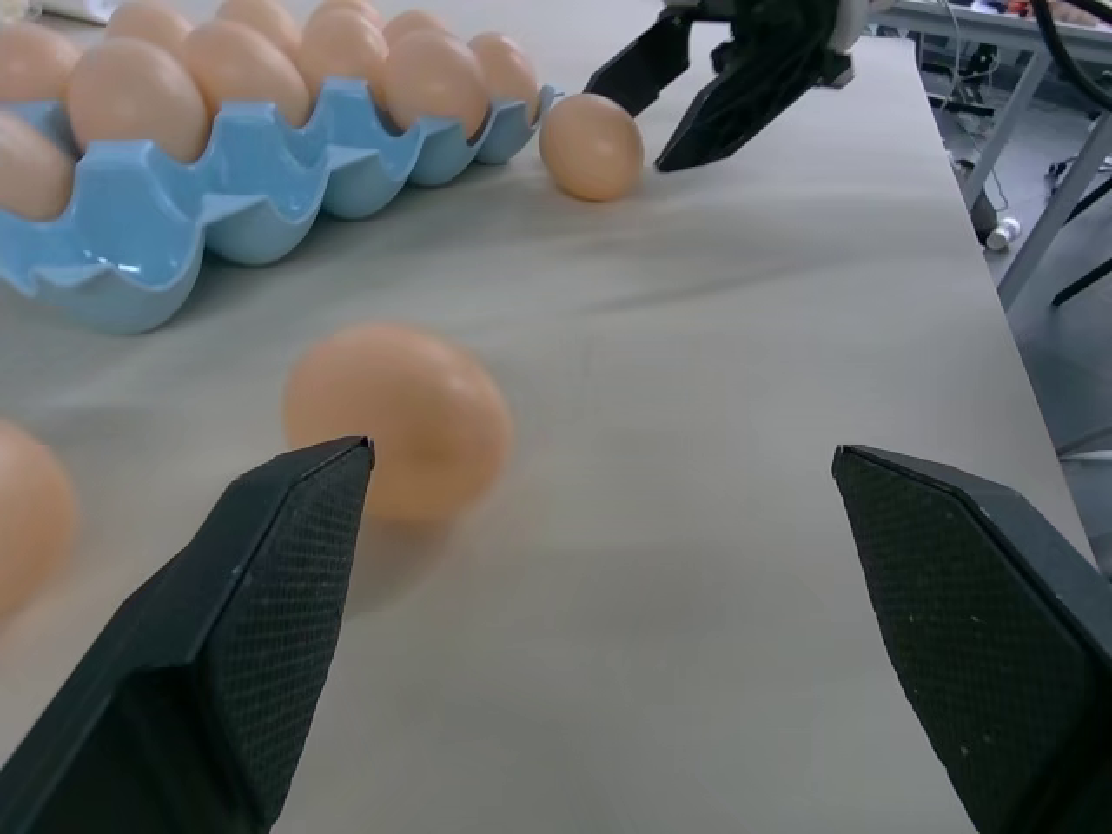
(1) Hey, how wide's the tan egg at pixel (593, 148)?
Solution: 40 mm
(2) What's the as-the-crow-flies distance from the egg carton at pixel (122, 238) to the tan egg at pixel (593, 148)?
Solution: 160 mm
(3) The tan egg at pixel (593, 148) is how far from the camera?
Solution: 257 mm
